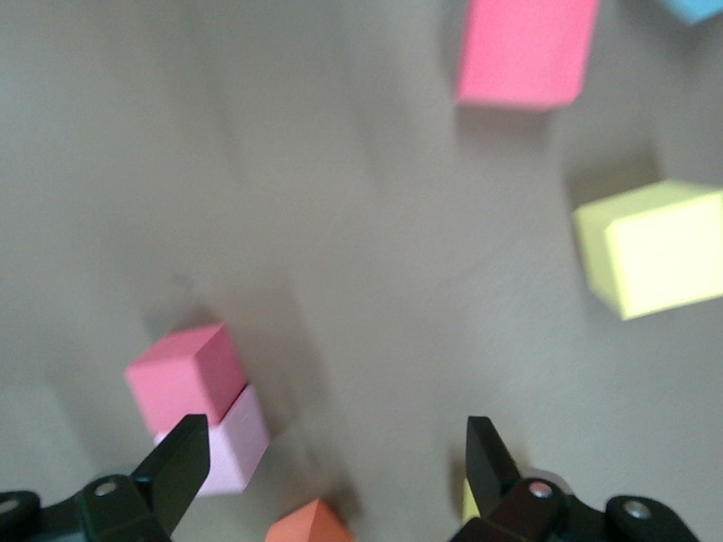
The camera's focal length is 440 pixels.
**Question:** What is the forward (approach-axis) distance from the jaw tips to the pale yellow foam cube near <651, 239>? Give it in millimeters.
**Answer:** roughly 92 millimeters

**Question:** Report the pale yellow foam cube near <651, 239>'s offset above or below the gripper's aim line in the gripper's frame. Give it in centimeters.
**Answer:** 7.5 centimeters up

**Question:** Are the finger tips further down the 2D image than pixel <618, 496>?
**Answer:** no

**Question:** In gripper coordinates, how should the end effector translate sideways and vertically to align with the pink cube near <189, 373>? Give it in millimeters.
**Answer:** 121 millimeters to the left, 25 millimeters down

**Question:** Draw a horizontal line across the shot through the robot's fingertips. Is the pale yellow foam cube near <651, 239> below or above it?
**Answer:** above

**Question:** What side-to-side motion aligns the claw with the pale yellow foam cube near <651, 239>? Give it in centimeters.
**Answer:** 17.4 centimeters to the right

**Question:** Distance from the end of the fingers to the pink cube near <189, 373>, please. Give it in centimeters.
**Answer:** roughly 20.3 centimeters

